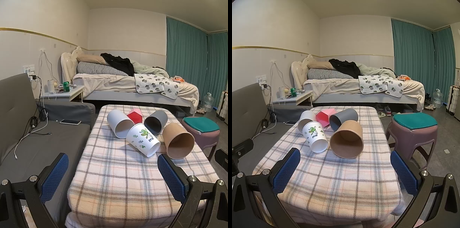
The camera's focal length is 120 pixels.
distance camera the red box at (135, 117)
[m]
0.42 m.

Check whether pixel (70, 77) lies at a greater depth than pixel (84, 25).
Nope.

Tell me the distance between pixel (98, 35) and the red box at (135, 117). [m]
2.96 m.

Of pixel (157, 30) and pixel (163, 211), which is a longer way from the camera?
Pixel (157, 30).

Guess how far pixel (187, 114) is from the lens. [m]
1.75 m.

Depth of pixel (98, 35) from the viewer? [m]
2.48 m.

